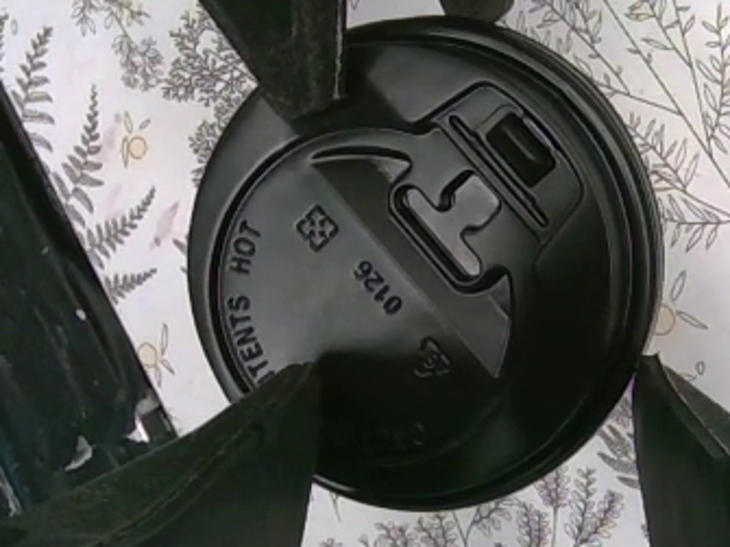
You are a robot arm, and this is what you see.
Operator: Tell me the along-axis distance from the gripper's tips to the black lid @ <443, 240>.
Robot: 18 millimetres
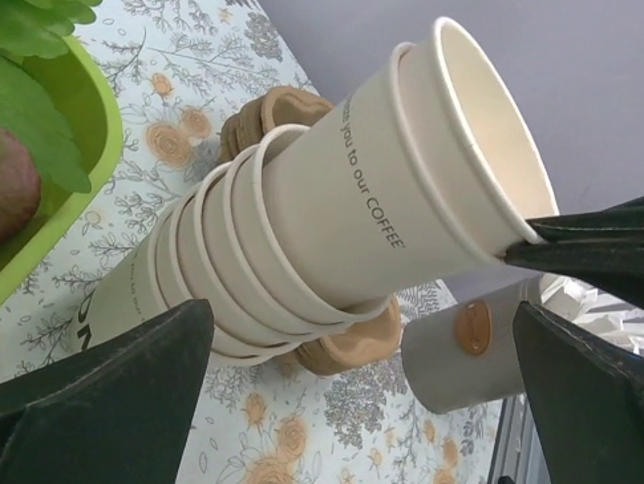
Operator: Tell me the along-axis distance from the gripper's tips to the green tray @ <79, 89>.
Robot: 159 millimetres
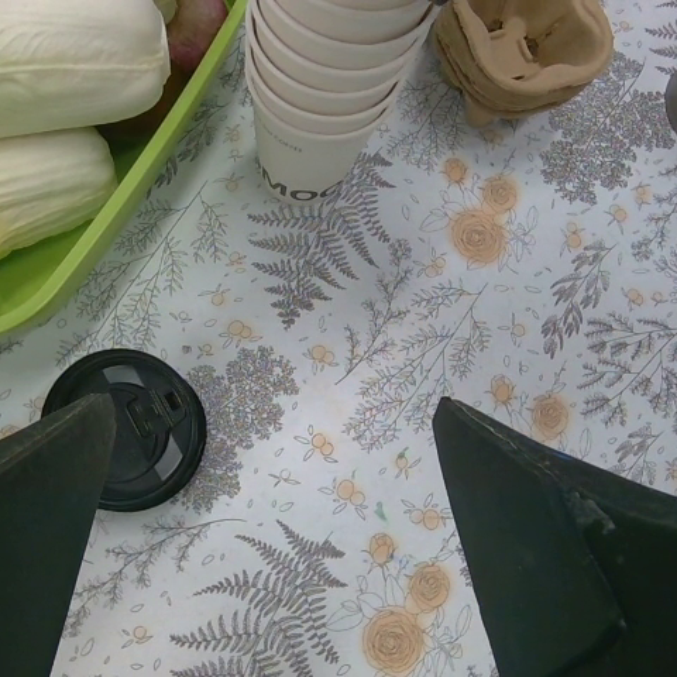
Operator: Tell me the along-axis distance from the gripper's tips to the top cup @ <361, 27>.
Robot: 165 millimetres
